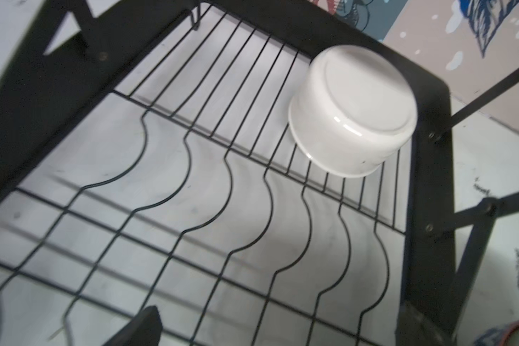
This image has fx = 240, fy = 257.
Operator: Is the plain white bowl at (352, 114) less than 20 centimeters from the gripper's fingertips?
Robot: yes
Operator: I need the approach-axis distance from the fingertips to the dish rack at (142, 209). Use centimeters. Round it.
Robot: 9 centimeters
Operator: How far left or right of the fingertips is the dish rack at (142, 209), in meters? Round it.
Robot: left by 0.10 meters
